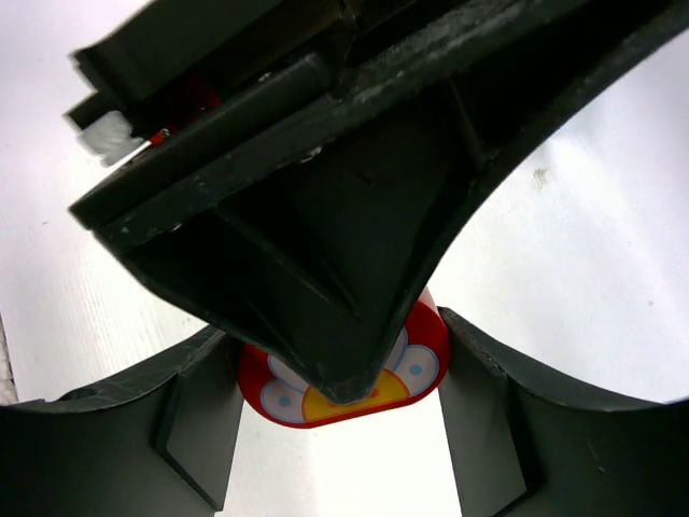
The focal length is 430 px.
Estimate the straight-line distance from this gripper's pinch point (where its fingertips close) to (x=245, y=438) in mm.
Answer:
191

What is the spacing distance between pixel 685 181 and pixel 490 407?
42.6cm

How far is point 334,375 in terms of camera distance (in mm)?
107

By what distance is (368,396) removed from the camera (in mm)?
123

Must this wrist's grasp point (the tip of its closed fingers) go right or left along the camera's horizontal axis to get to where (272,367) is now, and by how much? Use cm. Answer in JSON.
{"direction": "left", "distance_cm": 1.9}

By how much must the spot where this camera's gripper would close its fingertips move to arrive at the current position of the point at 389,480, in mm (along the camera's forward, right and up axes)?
(148, 34, -137)

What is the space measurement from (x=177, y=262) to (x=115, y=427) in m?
0.031

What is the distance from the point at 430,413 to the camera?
1.021 ft

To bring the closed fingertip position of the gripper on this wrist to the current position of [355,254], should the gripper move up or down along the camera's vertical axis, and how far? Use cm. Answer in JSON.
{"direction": "up", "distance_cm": 2.1}

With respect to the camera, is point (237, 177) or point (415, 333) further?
point (415, 333)

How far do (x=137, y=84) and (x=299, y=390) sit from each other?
0.282ft

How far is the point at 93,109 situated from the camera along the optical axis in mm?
68

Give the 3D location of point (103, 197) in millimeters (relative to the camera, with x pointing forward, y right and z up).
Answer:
(65, -37, 9)

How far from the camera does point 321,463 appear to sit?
0.295m

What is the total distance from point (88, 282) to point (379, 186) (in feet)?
0.992

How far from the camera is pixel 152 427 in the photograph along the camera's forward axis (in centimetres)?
7.2

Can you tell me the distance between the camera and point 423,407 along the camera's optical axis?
1.022 ft

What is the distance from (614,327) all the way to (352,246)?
34.6 cm

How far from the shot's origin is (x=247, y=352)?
120mm

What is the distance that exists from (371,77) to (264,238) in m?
0.035

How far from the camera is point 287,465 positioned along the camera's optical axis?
0.292 meters

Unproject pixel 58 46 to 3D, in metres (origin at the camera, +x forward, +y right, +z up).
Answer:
(0.351, -0.236, 0.176)

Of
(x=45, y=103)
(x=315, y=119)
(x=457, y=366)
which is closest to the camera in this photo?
(x=315, y=119)

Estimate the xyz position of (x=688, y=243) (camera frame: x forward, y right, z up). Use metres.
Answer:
(0.370, 0.307, 0.011)

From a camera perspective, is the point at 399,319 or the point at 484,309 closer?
the point at 399,319

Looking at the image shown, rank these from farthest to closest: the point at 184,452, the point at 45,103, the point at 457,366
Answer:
the point at 45,103 > the point at 457,366 > the point at 184,452

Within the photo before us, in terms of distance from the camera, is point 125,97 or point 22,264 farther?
point 22,264
